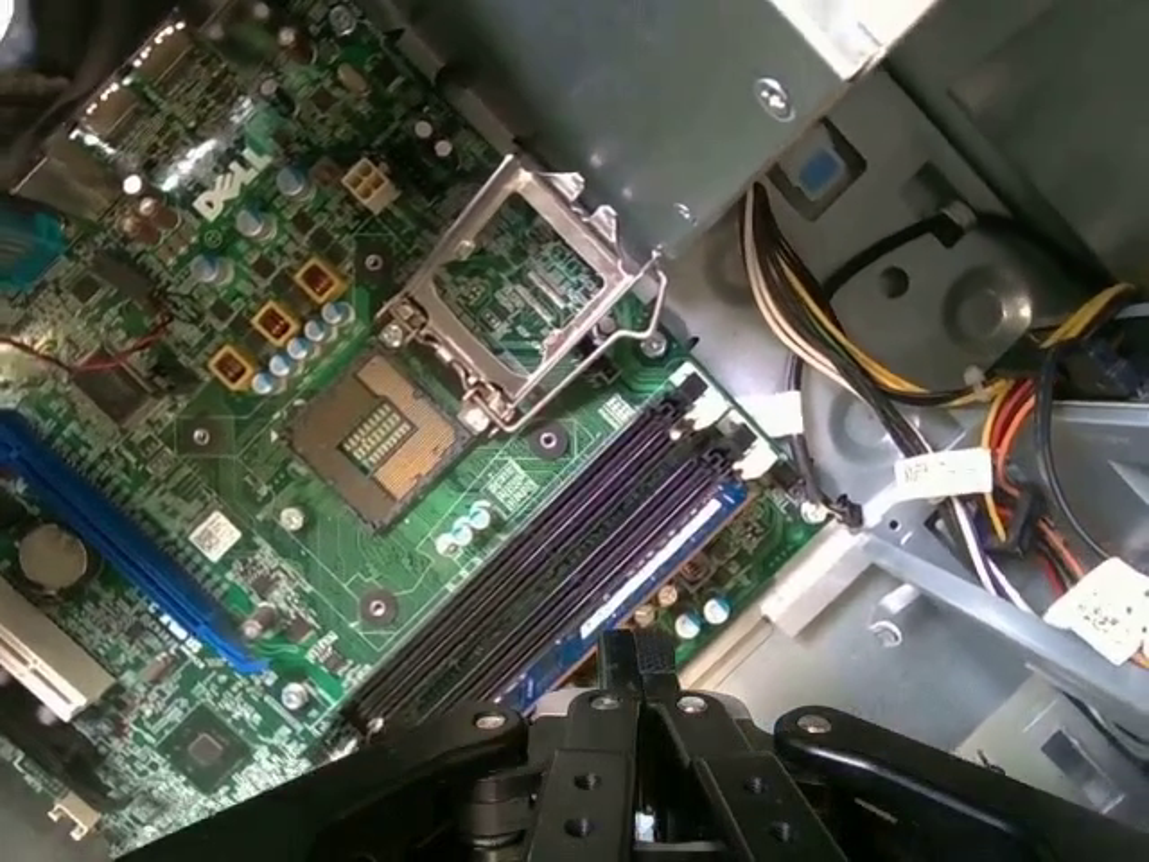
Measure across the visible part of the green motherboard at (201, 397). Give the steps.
Real size ≈ 15.6 cm
Edge pixels: (59, 262), (434, 618)
Size in the image = √((434 − 59)² + (618 − 262)²) = 517 px
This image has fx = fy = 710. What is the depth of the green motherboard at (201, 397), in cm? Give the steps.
Distance = focal length × real size ÷ size in the image = 710 × 15.6 ÷ 517 = 21.4 cm
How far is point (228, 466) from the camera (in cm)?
21.6
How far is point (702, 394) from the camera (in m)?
0.201
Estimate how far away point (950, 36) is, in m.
0.194
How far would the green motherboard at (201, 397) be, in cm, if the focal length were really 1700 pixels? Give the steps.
Distance = focal length × real size ÷ size in the image = 1700 × 15.6 ÷ 517 = 51.3 cm
